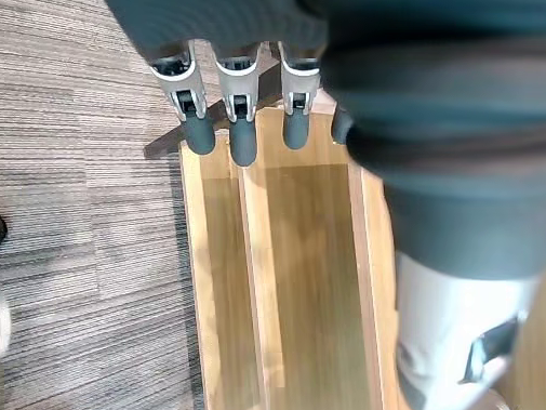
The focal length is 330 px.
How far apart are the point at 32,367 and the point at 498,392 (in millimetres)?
589

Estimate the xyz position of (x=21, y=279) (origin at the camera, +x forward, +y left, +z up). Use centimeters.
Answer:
(44.7, 36.0, -10.7)

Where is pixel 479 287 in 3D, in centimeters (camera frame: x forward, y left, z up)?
(5.9, -3.6, -1.4)

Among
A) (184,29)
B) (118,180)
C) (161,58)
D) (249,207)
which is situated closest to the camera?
(184,29)

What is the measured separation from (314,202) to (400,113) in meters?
0.345

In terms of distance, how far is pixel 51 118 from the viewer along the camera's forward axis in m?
0.478

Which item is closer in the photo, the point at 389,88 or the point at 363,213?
the point at 389,88

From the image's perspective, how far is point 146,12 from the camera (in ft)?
0.220

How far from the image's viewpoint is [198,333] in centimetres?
53.0

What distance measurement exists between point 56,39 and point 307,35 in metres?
0.583

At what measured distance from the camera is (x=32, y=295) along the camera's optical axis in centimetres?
45.6

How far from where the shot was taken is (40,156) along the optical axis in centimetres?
46.8

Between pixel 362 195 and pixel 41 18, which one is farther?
pixel 41 18

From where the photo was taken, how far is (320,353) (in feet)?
1.335

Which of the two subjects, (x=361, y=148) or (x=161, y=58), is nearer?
(x=361, y=148)

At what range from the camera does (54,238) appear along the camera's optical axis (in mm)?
475

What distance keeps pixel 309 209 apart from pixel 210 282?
0.766 ft

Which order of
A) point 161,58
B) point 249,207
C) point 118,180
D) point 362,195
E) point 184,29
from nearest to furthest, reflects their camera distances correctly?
point 184,29 → point 161,58 → point 362,195 → point 249,207 → point 118,180

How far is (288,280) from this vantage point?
1.287 ft

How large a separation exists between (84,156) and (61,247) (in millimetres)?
146

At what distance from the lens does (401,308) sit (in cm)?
7.2

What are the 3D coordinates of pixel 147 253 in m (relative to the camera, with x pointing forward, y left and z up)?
(0.563, 0.221, -0.086)

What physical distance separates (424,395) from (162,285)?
1.837 feet
